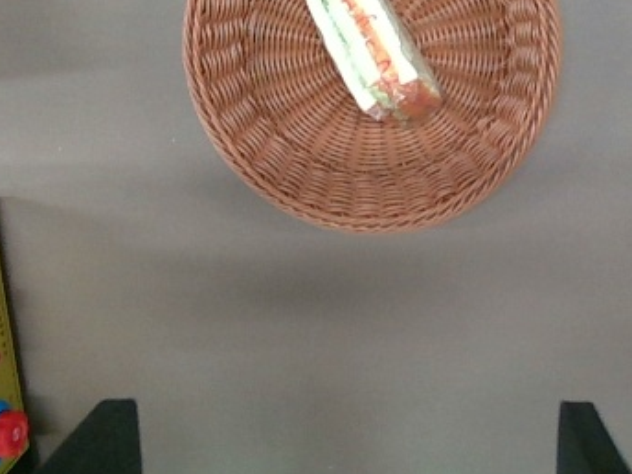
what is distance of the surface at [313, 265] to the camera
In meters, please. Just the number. 0.669
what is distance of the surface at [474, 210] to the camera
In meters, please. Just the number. 0.629
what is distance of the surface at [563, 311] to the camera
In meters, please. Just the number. 0.647
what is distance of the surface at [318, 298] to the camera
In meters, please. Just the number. 0.679
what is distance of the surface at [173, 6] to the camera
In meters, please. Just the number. 0.611
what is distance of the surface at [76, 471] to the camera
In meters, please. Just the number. 0.129
